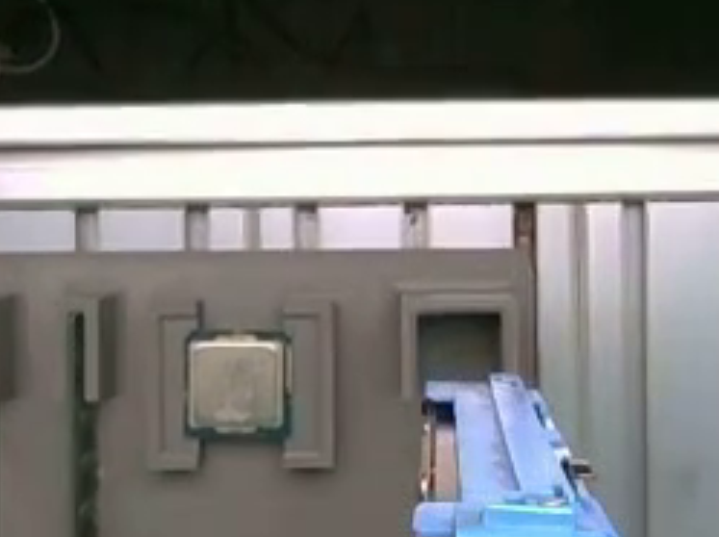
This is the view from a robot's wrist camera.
What does the square silver processor chip measure across (centimeters)? Leave out the unit. 3
Estimate the camera's range to the square silver processor chip. (in centimeters) Leave out the unit. 40
